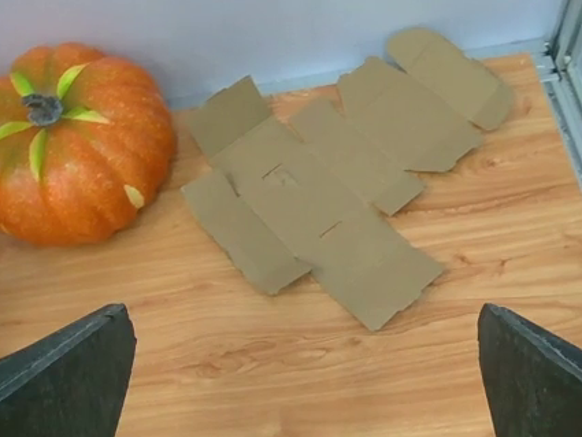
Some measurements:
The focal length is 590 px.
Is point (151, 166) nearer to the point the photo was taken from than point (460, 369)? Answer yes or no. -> no
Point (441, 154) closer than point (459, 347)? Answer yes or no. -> no
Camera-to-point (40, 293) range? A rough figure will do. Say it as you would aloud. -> sixty-five centimetres
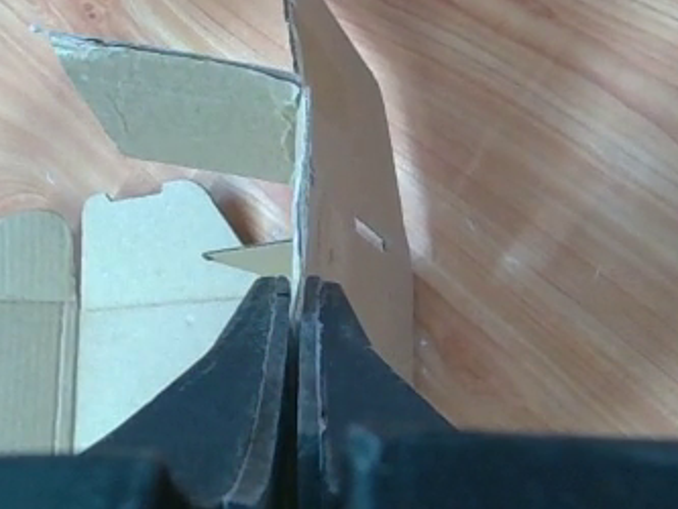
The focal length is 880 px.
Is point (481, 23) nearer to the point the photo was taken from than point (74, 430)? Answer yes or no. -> yes
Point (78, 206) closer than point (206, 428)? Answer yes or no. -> no
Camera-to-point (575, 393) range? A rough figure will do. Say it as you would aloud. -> twenty-six centimetres
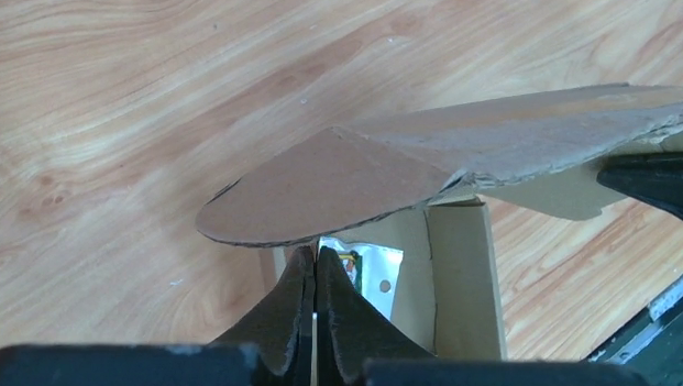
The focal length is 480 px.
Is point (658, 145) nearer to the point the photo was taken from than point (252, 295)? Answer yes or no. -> yes
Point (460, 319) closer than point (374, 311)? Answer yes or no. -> no
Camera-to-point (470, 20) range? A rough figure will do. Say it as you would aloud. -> thirty-two centimetres
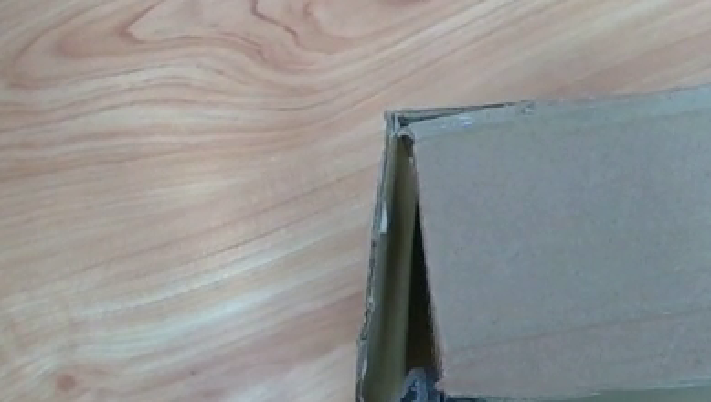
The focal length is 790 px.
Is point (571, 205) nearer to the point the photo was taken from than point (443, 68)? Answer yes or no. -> yes
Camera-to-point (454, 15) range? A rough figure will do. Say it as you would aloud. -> twenty-six centimetres
